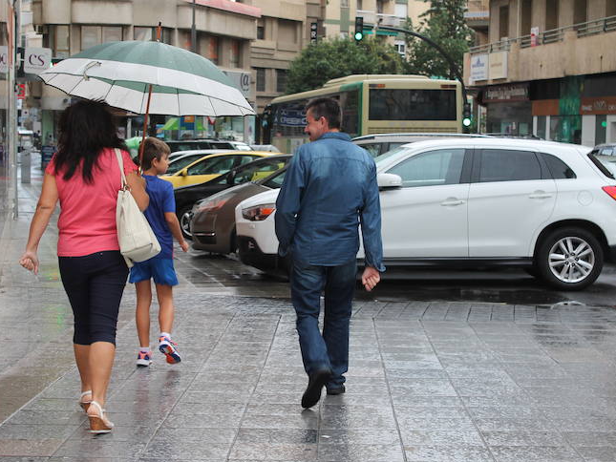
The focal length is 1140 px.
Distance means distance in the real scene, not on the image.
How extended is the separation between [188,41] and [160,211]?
55.3 meters

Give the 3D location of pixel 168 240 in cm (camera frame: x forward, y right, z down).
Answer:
(822, -101, 7)

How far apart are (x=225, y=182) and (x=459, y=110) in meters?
11.3

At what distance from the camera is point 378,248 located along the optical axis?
22.1 ft

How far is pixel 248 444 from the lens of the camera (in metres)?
5.72

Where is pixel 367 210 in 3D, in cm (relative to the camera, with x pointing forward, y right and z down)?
(674, 35, -12)

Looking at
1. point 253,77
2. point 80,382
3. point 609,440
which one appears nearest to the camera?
point 609,440

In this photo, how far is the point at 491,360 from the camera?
26.9 feet

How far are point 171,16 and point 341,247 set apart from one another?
182 ft

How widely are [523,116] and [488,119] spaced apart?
3957mm

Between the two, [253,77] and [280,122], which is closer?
[280,122]

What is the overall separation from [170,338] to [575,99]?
1253 inches

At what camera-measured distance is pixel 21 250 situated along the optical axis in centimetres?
1624

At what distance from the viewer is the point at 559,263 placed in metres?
12.9

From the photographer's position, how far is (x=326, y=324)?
6.94 metres

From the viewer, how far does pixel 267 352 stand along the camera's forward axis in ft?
27.5

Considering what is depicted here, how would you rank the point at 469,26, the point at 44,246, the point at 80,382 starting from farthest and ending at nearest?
the point at 469,26 > the point at 44,246 > the point at 80,382

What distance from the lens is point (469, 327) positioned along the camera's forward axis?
9.83m

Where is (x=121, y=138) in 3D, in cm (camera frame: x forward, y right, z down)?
(618, -101, -50)

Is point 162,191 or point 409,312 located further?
point 409,312

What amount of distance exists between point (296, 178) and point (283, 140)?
33825 mm

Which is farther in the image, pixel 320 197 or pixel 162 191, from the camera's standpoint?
pixel 162 191

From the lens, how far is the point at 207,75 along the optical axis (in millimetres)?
7373
